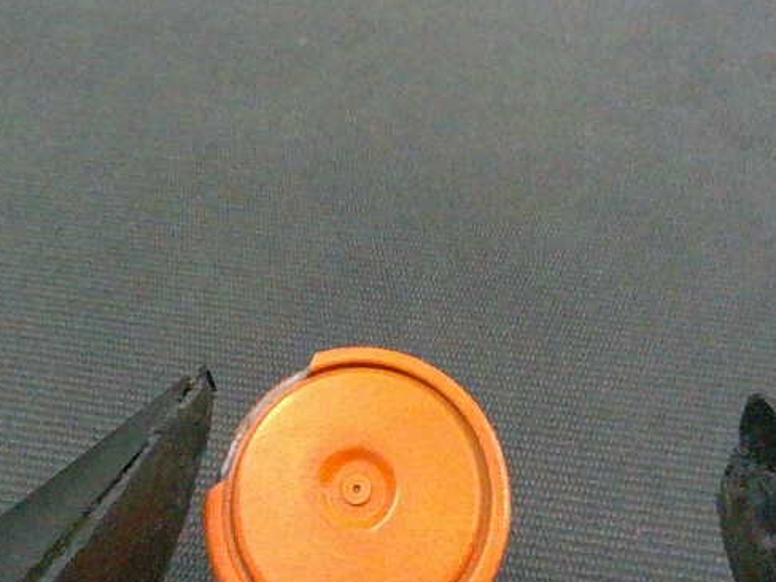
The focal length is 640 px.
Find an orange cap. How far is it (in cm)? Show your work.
Position in the image: (360, 500)
Opposite edges: (220, 483), (508, 483)
Apparent size = 508 − 220 = 288 px
Actual size ≈ 4.3 cm
Distance = focal length × actual size / apparent size = 640 × 4.3 / 288 = 9.6 cm
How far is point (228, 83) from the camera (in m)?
0.268
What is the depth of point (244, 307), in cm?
20.3
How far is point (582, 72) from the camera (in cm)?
27.3
